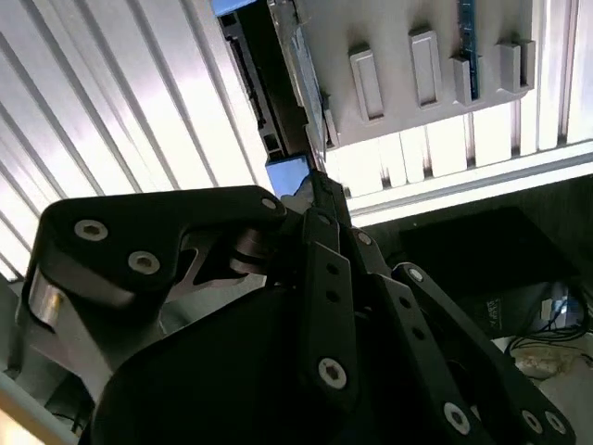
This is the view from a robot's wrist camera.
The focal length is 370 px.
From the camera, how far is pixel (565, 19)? about 10.8in
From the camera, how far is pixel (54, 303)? about 3.1in
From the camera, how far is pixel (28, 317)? about 3.4in
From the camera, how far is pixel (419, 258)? about 48.3in
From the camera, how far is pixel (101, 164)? about 13.9in
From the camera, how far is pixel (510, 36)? about 10.9in
